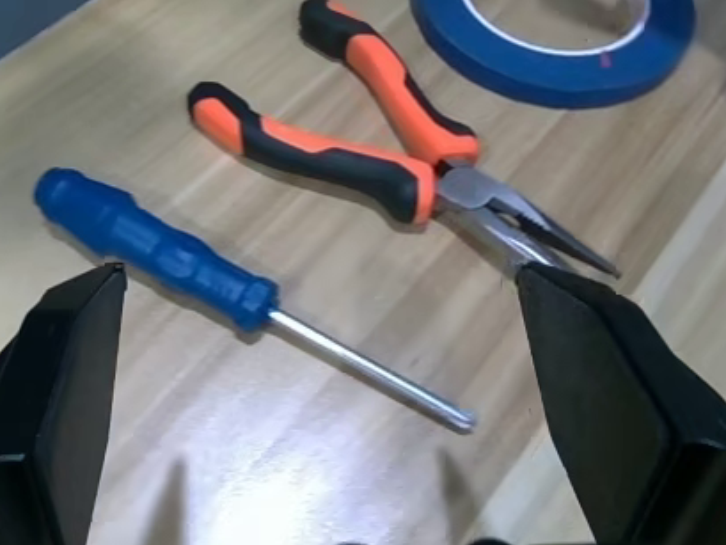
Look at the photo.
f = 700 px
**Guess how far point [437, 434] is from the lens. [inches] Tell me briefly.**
I'd say 8.3 inches.

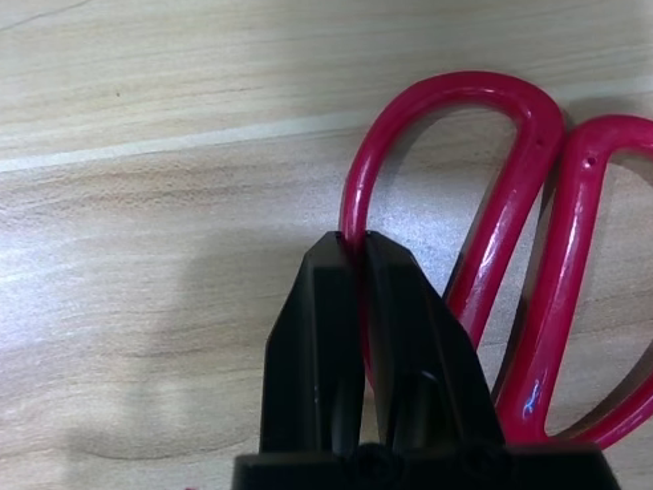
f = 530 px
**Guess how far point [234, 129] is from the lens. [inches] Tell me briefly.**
I'd say 5.5 inches.

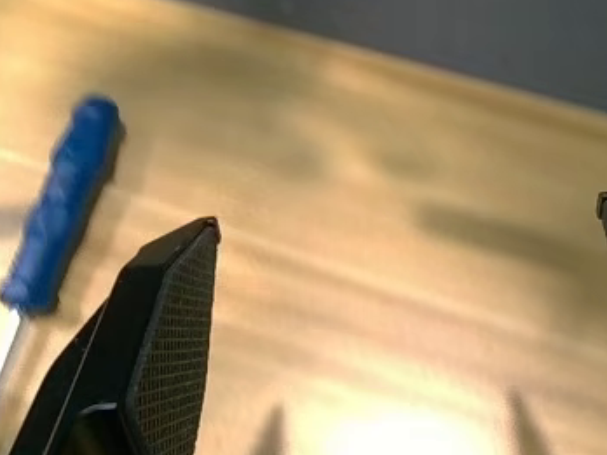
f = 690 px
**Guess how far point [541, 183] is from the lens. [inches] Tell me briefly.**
I'd say 10.3 inches.

